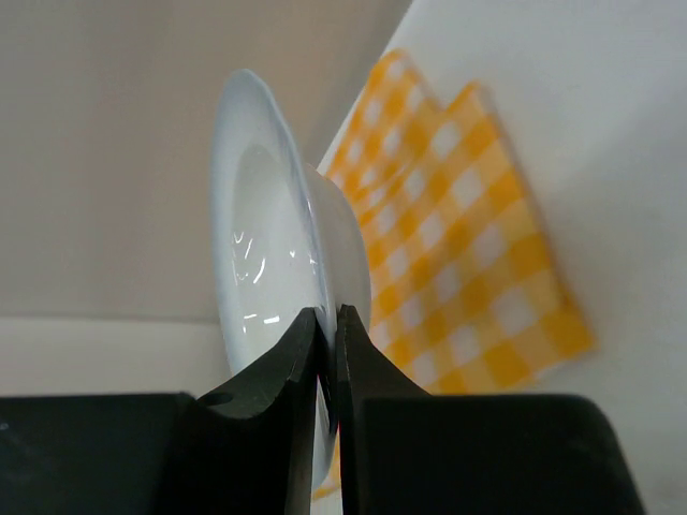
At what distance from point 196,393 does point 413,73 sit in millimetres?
775

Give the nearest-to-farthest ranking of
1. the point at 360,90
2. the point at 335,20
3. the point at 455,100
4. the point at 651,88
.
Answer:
the point at 651,88 → the point at 455,100 → the point at 335,20 → the point at 360,90

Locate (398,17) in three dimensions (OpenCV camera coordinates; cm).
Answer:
(5.7, -25.8, 44.7)

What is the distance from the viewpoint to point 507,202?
0.276m

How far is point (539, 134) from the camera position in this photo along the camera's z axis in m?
0.272

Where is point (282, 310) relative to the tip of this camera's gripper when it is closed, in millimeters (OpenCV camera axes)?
(-28, 8, 79)

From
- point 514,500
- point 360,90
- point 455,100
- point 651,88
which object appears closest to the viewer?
point 514,500

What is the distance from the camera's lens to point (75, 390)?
79.4 centimetres

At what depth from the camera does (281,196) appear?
0.212 metres

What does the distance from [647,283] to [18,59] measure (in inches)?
21.71

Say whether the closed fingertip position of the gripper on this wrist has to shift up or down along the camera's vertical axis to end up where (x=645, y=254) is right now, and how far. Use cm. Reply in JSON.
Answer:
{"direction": "up", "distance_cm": 2.2}

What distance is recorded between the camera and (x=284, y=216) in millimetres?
214

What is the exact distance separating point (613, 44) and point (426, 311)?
0.707ft

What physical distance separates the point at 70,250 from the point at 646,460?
0.774 meters

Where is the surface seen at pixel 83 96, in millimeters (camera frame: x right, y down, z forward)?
(-286, -180, 458)

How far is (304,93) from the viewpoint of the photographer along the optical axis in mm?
514

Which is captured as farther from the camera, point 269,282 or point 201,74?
point 201,74

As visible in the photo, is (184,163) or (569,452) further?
(184,163)

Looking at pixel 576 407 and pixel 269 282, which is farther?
pixel 269 282

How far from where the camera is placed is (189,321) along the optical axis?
966 millimetres

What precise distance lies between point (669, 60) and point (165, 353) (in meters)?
0.934

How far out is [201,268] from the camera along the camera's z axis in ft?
2.703

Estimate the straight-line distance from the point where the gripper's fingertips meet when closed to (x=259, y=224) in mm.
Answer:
100

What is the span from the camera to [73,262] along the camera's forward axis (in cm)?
71.4

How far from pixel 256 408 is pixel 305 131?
1.777 ft

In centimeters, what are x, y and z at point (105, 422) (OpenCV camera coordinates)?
(-1.8, 1.2, 3.2)

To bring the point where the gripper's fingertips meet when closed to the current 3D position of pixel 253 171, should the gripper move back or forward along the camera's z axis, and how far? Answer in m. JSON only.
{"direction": "forward", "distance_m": 0.064}
